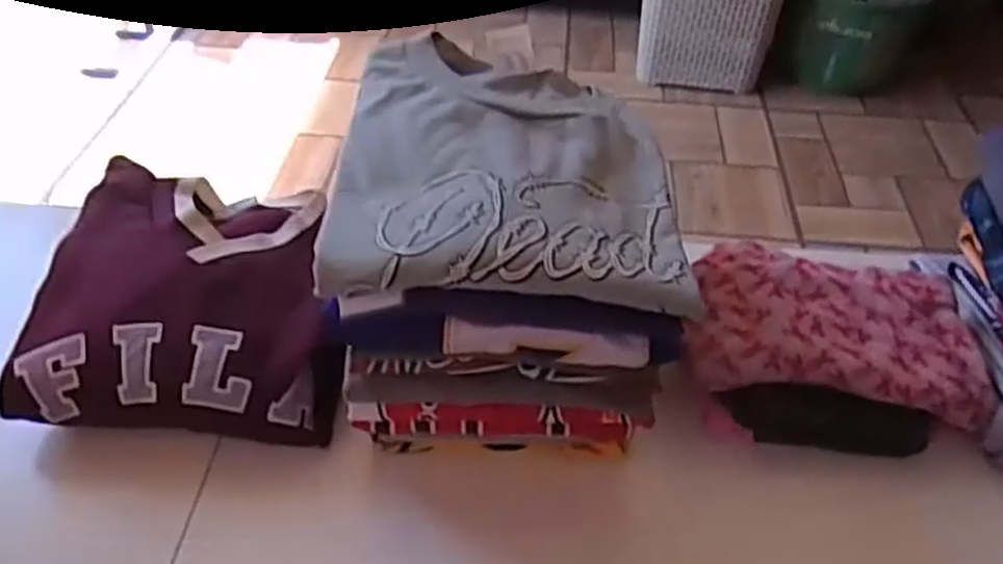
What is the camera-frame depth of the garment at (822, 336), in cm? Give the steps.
Opposite edges: (684, 326), (989, 376)
Actual span across the view ≈ 25.3 cm
Span in the image = √((989 − 684)² + (376 − 326)²) = 309 px
Focal length ≈ 800 px
Depth = focal length × actual span / span in the image = 800 × 25.3 / 309 = 65.5 cm
